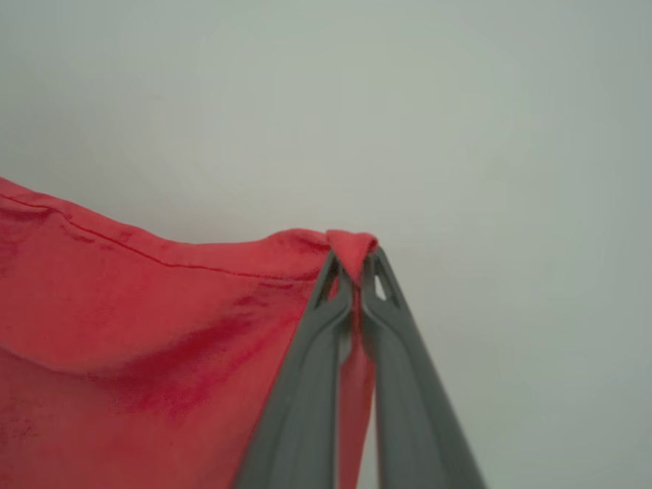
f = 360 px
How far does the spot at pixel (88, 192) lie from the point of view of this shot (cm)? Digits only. 33.8
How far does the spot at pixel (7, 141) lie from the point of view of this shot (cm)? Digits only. 33.9
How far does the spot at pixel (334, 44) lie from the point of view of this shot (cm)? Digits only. 34.6
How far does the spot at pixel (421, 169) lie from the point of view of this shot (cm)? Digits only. 34.3
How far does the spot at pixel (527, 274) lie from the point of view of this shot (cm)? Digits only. 34.2
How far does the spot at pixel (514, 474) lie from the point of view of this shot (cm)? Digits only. 40.9
